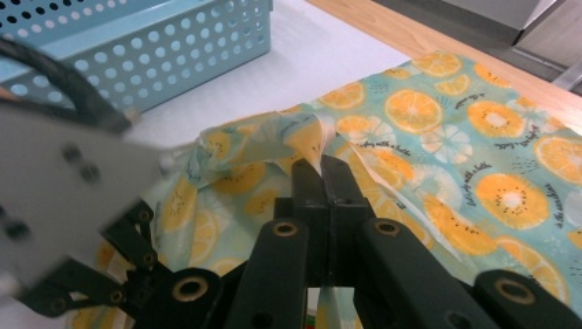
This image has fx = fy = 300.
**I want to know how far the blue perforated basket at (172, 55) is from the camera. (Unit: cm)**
roughly 27.0 cm

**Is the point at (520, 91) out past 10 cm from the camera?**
yes

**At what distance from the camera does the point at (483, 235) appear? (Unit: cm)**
roughly 20.9 cm

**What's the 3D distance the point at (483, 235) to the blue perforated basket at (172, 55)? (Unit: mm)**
roughly 292 mm

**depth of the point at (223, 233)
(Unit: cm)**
roughly 21.7 cm

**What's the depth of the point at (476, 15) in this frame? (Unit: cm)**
roughly 142.1 cm

